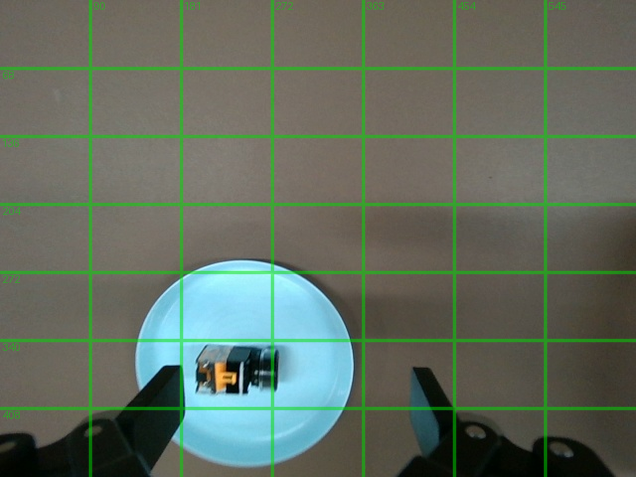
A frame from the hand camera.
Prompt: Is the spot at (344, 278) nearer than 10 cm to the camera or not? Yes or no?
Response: no

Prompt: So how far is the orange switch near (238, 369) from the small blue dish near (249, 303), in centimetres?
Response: 5.6

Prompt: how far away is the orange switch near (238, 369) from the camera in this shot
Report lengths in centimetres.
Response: 31.0

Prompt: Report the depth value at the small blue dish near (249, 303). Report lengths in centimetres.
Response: 33.7

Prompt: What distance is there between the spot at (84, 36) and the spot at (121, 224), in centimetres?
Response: 15.5

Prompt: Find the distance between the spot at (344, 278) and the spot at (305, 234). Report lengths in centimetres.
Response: 5.2

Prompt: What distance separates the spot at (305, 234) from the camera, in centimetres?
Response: 33.3

